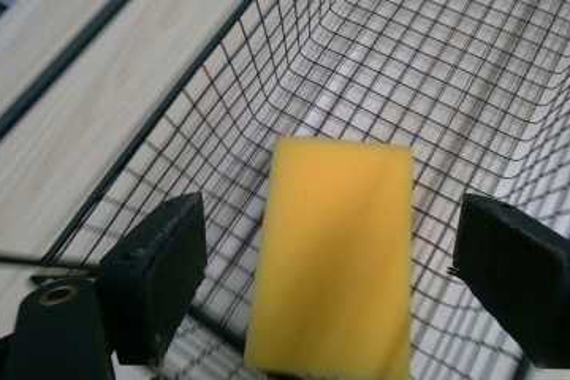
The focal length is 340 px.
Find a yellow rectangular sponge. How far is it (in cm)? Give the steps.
Location: (333, 254)
Opposite edges: (258, 252), (411, 266)
Span in the image = √((411 − 258)² + (266 − 252)²) = 154 px
Real span ≈ 6.9 cm
Depth = focal length × real span ÷ span in the image = 340 × 6.9 ÷ 154 = 15.2 cm
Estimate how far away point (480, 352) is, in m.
0.171
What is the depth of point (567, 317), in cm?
6.4
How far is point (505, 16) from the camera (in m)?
0.222
